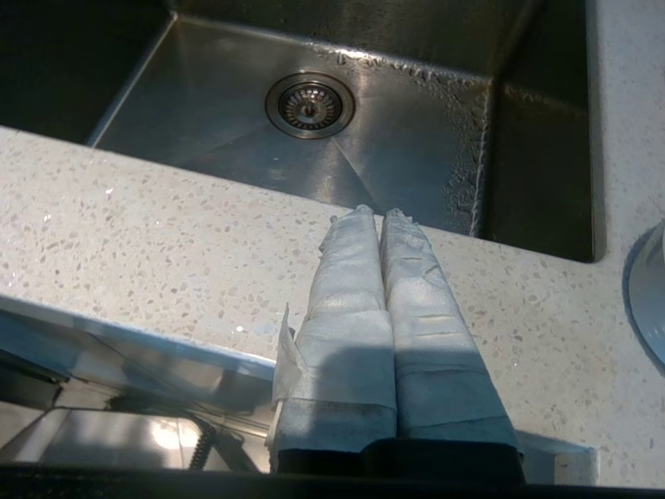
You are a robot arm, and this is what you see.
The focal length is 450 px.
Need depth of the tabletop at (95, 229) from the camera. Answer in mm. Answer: 242
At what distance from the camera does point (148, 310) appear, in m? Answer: 0.223
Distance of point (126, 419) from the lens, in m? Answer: 0.743
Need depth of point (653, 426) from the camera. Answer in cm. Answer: 20.4
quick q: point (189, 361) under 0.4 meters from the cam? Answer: Yes
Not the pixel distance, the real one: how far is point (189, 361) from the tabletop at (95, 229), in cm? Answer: 8.8
